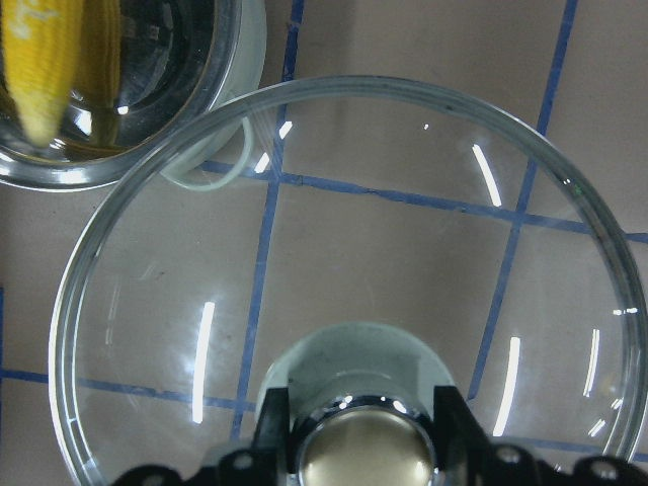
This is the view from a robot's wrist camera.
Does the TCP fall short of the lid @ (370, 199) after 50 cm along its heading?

No.

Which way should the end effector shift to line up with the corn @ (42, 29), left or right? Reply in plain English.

To reach the corn @ (42, 29), the hand has to go left.

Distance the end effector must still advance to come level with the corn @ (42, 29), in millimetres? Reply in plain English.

Projected onto the approach axis, the distance from the fingertips to the corn @ (42, 29) comes to 163 mm.

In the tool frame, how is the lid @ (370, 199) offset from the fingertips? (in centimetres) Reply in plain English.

In the end effector's frame, the offset from the fingertips to the lid @ (370, 199) is 2.7 cm right, 7.0 cm up and 29.2 cm forward.

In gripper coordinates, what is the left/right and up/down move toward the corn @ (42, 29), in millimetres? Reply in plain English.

Aligning the claw with the corn @ (42, 29) in the gripper frame takes 199 mm left and 182 mm up.

